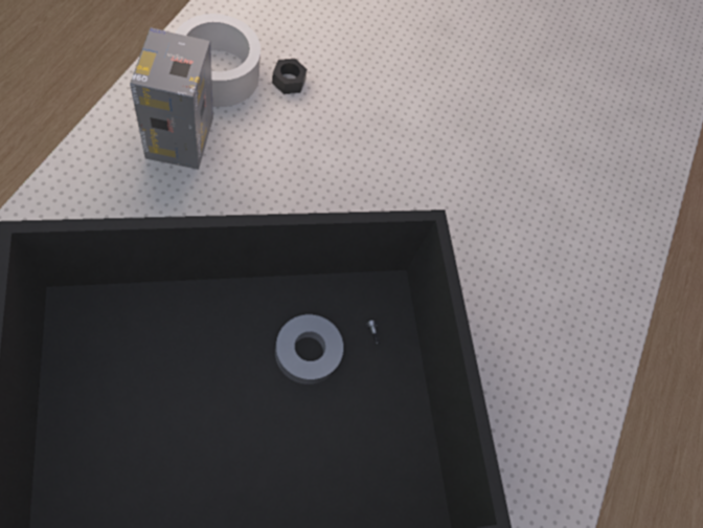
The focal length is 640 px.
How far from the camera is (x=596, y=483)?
0.664 metres

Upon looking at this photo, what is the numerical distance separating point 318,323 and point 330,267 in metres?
0.066

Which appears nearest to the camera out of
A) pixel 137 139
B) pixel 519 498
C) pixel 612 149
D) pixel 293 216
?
pixel 293 216

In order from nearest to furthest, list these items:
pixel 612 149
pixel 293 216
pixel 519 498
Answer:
1. pixel 293 216
2. pixel 519 498
3. pixel 612 149

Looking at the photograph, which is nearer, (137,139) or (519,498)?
(519,498)

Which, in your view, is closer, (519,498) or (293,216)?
(293,216)

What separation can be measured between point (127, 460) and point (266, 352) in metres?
0.163

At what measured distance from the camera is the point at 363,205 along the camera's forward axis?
0.758 meters

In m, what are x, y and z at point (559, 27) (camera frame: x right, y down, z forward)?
(0.306, -0.348, 0.945)

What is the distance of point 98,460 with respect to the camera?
592 millimetres

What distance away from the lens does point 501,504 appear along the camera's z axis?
1.706 ft

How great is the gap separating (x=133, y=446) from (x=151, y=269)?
0.556 feet

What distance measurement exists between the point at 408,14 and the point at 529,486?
63.7 centimetres

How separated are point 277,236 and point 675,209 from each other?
545mm

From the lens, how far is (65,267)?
61.8cm

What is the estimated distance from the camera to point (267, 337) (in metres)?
0.668

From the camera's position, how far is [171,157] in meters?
0.726

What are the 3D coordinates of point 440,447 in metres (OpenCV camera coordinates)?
(0.089, 0.182, 0.639)

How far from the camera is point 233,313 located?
26.48 inches

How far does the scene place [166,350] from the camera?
64.5 centimetres

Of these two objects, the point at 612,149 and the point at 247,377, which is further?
the point at 612,149

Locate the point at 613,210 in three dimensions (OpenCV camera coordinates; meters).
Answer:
(0.336, -0.069, 0.819)

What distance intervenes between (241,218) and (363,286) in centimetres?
17.9
